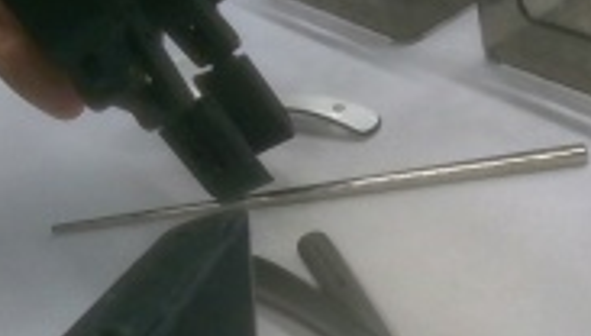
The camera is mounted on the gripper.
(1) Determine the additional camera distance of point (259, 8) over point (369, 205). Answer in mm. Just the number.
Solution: 188
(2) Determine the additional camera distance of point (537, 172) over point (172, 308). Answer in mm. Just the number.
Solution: 202
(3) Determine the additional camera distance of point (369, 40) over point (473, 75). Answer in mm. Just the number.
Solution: 58
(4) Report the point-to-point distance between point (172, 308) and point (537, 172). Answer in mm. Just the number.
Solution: 231
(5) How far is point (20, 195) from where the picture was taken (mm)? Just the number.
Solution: 378
